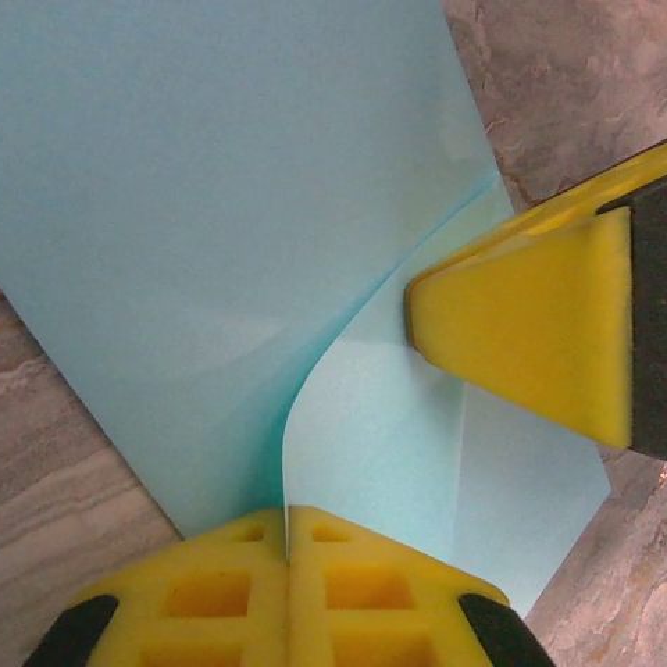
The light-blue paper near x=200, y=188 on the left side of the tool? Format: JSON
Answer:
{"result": true}
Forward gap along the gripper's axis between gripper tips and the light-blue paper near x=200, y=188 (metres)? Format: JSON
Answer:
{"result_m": 0.017}
